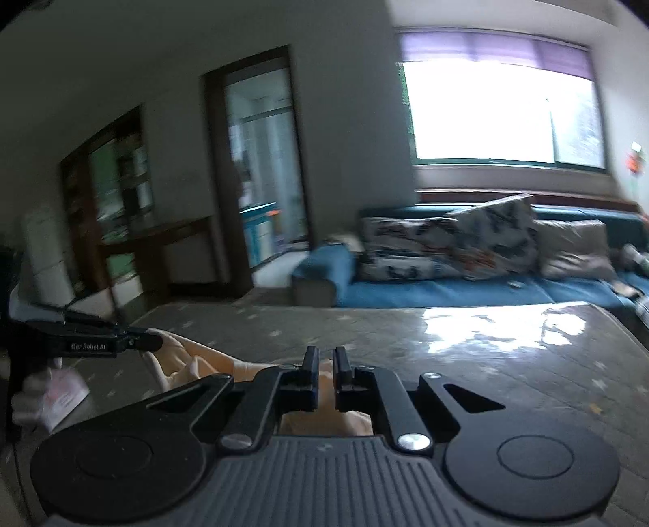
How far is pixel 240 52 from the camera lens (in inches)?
72.67

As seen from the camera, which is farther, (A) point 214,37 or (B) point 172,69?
(B) point 172,69

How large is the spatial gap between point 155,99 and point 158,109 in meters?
0.138

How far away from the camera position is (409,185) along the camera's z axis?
1932mm

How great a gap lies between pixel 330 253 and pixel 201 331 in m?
1.034

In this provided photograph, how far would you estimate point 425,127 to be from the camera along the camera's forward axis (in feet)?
7.737

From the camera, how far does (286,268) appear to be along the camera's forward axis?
10.922 feet

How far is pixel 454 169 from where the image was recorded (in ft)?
7.485

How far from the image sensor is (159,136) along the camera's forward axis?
231.7cm

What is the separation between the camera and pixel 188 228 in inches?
86.80

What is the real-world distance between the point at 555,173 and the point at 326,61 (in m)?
2.129

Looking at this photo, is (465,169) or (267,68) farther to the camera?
(465,169)

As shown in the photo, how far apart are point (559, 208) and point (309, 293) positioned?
184.9 centimetres

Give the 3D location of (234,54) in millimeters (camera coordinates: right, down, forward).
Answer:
(-741, -1873, 1867)

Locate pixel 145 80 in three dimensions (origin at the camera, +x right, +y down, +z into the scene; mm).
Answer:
(-1817, -2062, 2137)

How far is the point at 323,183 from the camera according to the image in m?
2.092

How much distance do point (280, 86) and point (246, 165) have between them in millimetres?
1248

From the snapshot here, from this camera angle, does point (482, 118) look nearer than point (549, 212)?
No

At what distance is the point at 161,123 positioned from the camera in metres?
2.262

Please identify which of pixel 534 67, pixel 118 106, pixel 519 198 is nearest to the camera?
pixel 519 198

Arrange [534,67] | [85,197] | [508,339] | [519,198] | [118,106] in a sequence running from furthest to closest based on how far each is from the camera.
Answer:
1. [85,197]
2. [118,106]
3. [534,67]
4. [519,198]
5. [508,339]

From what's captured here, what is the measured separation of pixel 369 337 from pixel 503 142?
8.558 feet

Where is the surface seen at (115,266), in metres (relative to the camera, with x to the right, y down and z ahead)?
(-3.050, -0.238, 3.632)
